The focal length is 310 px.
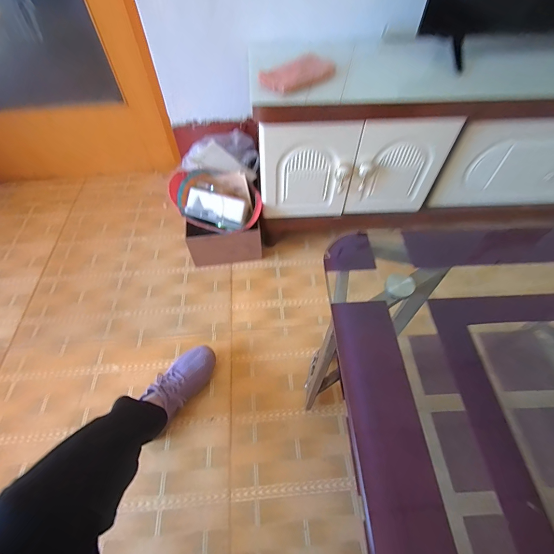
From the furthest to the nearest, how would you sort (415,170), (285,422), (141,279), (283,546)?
(141,279)
(415,170)
(285,422)
(283,546)

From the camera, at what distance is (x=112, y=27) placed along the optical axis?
41.62 inches

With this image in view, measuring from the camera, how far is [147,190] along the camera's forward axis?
128.1cm

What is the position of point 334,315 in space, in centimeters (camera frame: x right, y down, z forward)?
(7.3, 4.9, 39.0)

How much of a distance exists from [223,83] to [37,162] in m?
0.919

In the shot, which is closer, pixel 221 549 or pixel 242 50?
pixel 221 549

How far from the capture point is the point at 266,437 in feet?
2.361

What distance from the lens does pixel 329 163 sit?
0.793 m

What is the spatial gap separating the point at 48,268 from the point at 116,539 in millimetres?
827

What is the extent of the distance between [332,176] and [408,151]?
201 mm

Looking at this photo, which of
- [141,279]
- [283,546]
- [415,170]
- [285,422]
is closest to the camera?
[283,546]

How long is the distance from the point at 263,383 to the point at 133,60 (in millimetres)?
1270

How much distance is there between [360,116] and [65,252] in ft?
3.427

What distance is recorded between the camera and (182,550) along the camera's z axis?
61.2cm

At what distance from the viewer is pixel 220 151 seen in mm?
995

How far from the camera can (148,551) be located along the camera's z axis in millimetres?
608

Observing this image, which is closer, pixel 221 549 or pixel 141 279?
pixel 221 549

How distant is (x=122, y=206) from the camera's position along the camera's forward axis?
4.001 ft

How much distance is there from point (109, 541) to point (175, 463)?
0.170 meters

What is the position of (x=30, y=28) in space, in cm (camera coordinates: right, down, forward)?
(-158.0, -159.3, 197.3)

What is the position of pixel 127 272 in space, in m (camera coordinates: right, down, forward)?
(-0.491, -0.015, 1.008)

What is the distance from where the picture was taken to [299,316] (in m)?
0.904

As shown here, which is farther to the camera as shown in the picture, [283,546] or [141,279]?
[141,279]
